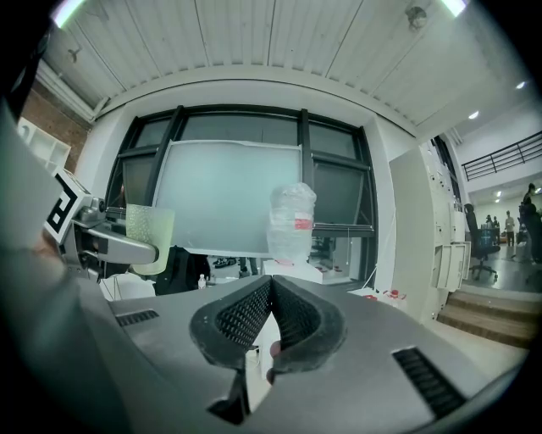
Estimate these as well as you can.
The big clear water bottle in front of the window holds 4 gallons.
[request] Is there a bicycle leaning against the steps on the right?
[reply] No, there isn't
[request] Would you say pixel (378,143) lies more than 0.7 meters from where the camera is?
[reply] yes
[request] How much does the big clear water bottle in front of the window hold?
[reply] The big clear water bottle holds 4 gallons.
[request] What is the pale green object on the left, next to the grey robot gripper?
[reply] It is a translucent pale green cup.
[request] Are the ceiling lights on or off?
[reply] They are on
